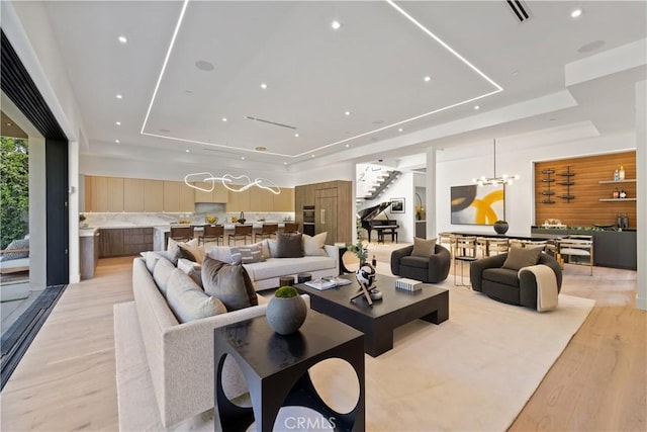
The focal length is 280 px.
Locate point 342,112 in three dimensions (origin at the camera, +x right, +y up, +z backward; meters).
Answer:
(0.37, 2.04, -5.46)

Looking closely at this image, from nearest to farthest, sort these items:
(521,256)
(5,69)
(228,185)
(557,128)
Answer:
(5,69), (521,256), (557,128), (228,185)

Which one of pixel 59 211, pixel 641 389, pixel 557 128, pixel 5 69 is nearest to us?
pixel 641 389

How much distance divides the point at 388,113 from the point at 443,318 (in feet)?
13.0

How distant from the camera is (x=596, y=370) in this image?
2.20 m

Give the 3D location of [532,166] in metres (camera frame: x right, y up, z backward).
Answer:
(5.52, 1.31, -7.29)

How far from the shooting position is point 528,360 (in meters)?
2.33

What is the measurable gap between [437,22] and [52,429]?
4435mm

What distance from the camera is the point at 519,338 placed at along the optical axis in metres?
2.73

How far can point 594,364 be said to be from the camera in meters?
2.29

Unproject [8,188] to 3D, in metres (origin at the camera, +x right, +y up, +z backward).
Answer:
(-4.53, 0.39, -3.96)

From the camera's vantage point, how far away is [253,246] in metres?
4.55

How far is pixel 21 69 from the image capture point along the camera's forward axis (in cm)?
250

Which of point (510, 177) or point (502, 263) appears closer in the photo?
point (502, 263)

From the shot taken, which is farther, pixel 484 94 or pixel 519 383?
pixel 484 94

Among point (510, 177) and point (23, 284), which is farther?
point (510, 177)

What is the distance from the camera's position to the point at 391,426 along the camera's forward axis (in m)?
1.64

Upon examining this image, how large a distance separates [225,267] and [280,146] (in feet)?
21.7

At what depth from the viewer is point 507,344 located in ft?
8.56

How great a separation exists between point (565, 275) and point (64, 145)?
9479mm

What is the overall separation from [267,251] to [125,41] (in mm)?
3371

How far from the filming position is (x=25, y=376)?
212 centimetres

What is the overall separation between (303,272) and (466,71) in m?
3.78
